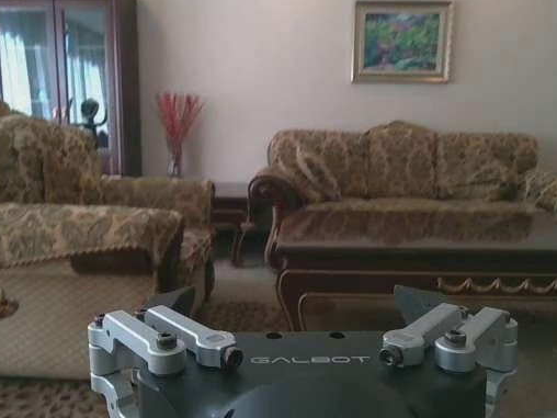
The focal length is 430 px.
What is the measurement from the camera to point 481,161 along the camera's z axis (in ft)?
10.607

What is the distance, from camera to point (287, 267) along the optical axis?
169.3cm

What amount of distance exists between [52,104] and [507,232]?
128.62 inches

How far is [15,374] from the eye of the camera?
1568 millimetres

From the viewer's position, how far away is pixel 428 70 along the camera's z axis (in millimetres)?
3561

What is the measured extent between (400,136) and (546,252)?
193.9 centimetres

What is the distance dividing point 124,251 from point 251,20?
2.812 metres

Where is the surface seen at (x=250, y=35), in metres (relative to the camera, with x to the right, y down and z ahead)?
(-0.234, -1.453, 3.572)

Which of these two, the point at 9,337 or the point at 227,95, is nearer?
the point at 9,337

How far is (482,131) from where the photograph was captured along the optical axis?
361.8 centimetres

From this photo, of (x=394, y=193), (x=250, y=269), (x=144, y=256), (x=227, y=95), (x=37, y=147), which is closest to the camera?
(x=144, y=256)

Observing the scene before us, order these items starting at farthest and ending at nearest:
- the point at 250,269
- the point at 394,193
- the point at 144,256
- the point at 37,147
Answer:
the point at 394,193 > the point at 250,269 > the point at 37,147 > the point at 144,256

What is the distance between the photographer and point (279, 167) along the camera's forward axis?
313.8cm

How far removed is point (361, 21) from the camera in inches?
138.25

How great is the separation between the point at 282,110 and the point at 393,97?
93.7 cm

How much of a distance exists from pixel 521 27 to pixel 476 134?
989 mm

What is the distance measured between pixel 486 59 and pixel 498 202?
124.2 cm

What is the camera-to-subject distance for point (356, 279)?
5.543 ft

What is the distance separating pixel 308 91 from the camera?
362.9 cm

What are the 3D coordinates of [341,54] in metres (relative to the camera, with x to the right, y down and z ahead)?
(0.526, -1.291, 3.570)

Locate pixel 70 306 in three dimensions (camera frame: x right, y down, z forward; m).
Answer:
(-0.735, 0.345, 1.524)

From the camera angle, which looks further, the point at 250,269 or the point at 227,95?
the point at 227,95

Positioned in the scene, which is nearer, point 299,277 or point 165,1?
point 299,277
